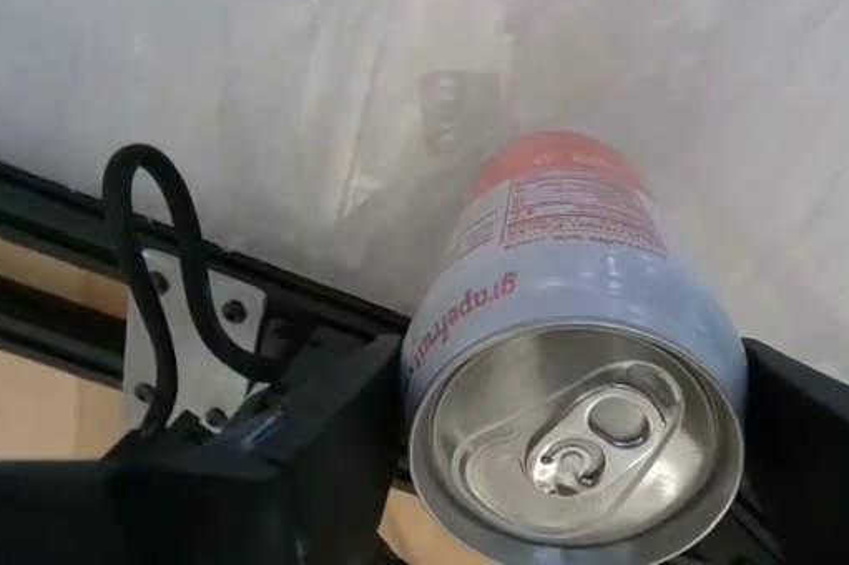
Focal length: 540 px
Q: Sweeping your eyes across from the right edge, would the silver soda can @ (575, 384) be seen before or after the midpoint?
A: before
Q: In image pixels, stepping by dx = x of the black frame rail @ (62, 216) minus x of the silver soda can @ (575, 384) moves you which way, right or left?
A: left
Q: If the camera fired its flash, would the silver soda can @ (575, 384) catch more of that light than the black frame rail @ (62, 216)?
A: yes
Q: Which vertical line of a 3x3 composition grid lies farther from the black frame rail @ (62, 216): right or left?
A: right
